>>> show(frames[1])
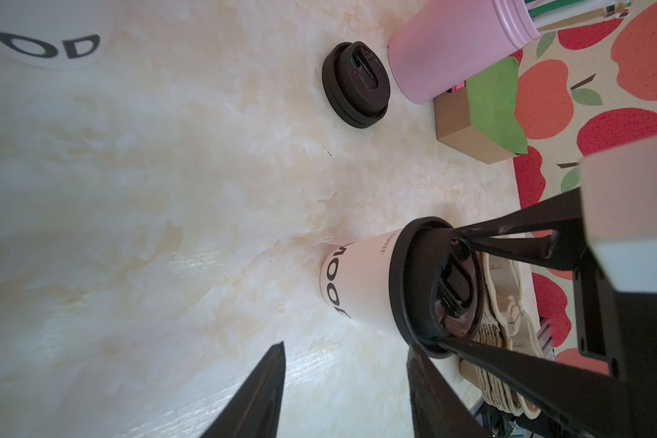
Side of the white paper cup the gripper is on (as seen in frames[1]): right
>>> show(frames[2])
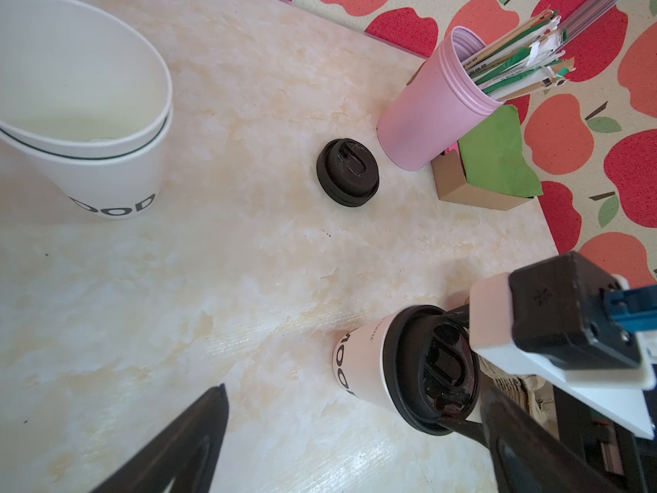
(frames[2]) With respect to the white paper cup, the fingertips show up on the right side of the frame.
